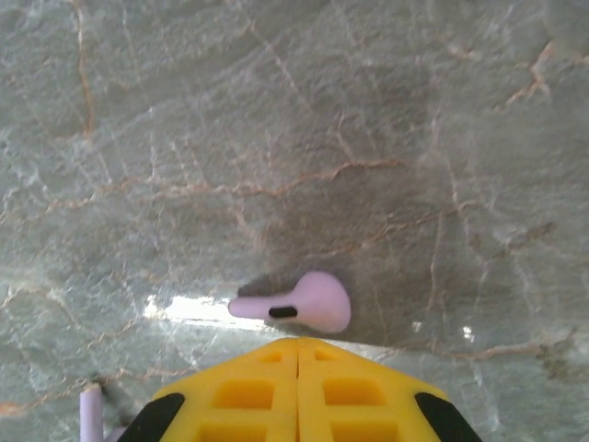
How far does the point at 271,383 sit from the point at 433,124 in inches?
2.57

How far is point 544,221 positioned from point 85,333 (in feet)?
0.445

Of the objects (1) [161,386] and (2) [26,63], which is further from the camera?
(1) [161,386]

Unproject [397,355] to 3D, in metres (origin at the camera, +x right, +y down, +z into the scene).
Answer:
(0.027, 0.038, 0.099)

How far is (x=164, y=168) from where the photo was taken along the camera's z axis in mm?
95

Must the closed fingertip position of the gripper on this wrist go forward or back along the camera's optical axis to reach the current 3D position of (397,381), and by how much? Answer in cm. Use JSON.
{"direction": "back", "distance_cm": 2.6}

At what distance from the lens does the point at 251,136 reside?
0.292 feet

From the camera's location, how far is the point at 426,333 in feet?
0.315

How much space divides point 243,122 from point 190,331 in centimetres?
6.4

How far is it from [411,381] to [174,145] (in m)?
0.077

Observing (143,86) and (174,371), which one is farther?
(174,371)

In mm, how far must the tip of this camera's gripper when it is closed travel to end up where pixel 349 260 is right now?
27

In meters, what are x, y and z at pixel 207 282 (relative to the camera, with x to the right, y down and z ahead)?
(-0.026, 0.018, 0.103)

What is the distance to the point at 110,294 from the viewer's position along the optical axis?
0.359 feet

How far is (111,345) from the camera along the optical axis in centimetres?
11.5

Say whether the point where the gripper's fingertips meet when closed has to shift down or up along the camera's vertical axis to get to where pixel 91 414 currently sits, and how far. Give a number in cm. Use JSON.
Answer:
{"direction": "down", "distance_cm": 2.8}

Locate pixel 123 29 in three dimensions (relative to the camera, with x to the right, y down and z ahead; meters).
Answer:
(-0.042, -0.046, 0.087)

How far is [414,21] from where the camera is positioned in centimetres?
7.7

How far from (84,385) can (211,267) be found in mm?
68

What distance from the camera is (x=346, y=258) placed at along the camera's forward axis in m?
0.094

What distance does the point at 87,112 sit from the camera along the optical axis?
94mm

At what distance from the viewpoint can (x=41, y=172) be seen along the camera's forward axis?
102 mm

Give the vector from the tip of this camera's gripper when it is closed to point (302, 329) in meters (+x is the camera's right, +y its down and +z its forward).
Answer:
(0.001, -0.004, 0.008)
